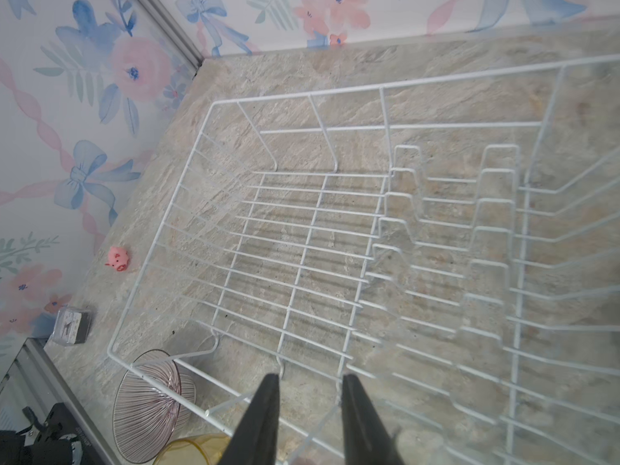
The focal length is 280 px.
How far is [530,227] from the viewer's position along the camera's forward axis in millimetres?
284

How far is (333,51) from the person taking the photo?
50.5 centimetres

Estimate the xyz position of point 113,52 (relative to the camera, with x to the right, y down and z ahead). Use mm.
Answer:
(-429, -369, 604)

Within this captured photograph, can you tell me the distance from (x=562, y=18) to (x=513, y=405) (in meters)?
0.444

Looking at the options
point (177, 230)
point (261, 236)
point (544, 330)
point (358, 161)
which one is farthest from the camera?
point (177, 230)

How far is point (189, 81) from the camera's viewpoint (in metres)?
0.755

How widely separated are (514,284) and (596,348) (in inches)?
2.78

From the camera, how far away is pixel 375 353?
304 mm

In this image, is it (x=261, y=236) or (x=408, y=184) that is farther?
(x=261, y=236)

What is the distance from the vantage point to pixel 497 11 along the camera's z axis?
15.08 inches

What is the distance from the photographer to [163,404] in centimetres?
38.9

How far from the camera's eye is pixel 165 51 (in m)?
0.689

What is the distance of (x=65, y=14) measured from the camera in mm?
528

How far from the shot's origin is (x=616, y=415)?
21.7 cm

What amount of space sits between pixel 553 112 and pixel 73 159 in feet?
2.699

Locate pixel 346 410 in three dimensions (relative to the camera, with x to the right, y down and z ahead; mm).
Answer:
(11, 51, 85)

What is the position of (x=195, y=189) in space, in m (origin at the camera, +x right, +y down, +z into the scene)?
(-0.221, -0.078, 0.533)

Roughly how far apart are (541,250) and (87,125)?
80.8 cm

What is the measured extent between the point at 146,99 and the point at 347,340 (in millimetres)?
714

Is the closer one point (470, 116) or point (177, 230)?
point (470, 116)

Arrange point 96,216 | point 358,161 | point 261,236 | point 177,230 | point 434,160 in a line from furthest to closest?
point 96,216
point 177,230
point 261,236
point 358,161
point 434,160

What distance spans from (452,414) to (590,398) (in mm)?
106

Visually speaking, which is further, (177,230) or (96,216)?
(96,216)
